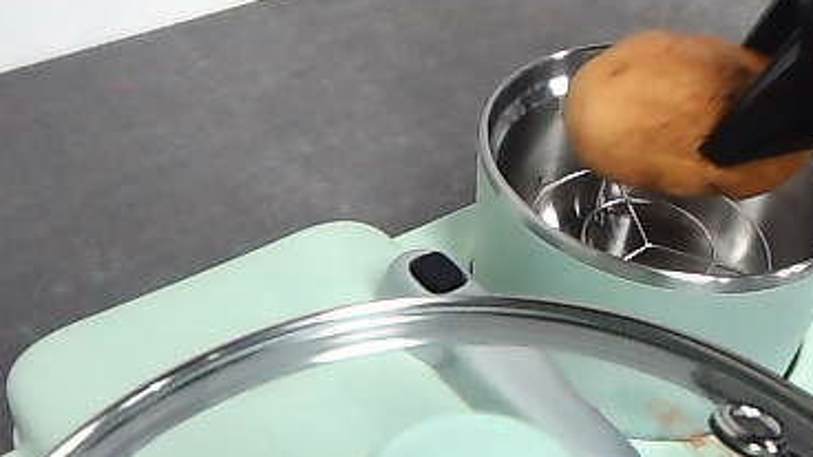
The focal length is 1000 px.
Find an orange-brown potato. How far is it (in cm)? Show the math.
Location: (646, 102)
Edge pixels: (684, 195), (690, 36)
Span in the image = √((690 - 684)² + (195 - 36)²) = 159 px
Physical span ≈ 6.2 cm
Depth = focal length × physical span / span in the image = 1000 × 6.2 / 159 = 39.0 cm
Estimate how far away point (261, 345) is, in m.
0.179
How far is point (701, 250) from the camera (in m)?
0.417
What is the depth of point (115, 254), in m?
0.538
